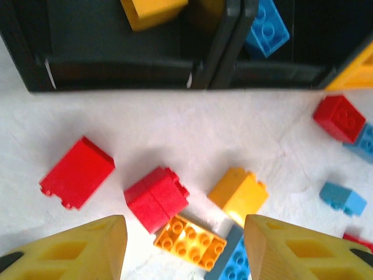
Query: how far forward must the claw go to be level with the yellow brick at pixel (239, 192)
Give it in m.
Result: 0.089 meters
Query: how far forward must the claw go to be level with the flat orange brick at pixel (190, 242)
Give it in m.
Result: 0.073 meters
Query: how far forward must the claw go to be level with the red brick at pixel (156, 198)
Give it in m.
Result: 0.068 meters
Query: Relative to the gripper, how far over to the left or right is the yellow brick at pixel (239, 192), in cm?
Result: right 4.8 centimeters
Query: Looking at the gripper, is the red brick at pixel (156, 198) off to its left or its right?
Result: left
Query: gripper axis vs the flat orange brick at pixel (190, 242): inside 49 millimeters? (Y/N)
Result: N
